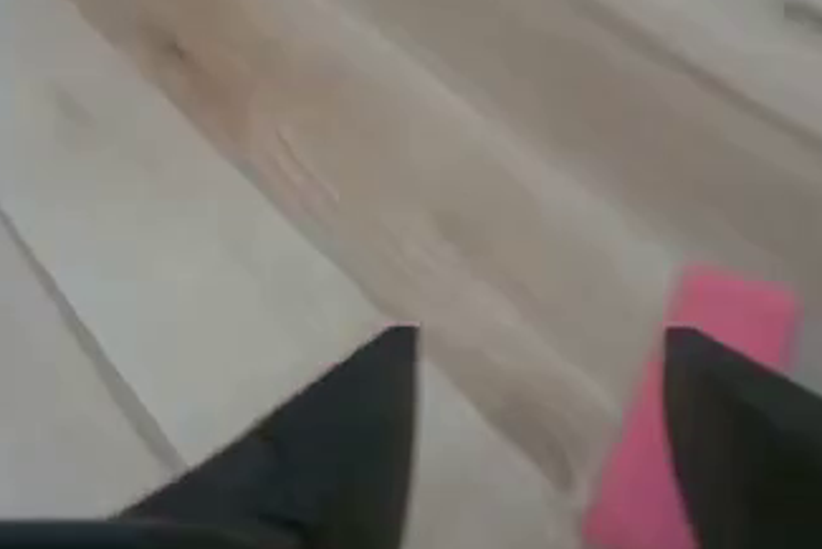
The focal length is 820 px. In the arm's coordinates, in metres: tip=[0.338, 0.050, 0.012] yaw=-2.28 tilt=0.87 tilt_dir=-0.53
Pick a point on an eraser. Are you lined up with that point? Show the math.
Eraser: pixel (641, 489)
Spot straight below the gripper: (565, 414)
Gap right in the picture: about 0.012 m
Gap up in the picture: about -0.012 m
Picture right, in the arm's axes = (cos(yaw), sin(yaw)) = (cos(-2.28), sin(-2.28)) = (-0.651, -0.759)
Picture up, in the arm's axes = (-sin(yaw), cos(yaw)) = (0.759, -0.651)
Move = gap right * picture right + gap up * picture up = 0.012 * (-0.651, -0.759) + (-0.012) * (0.759, -0.651) = (-0.017, -0.001) m
Goal = tip + move = (0.338, 0.050) + (-0.017, -0.001) = (0.321, 0.049) m
Length of the move = sqrt((-0.017)^2 + (-0.001)^2) = 0.017 m
Lined up (within 0.02 m)? 0.017 < 0.02, so yes
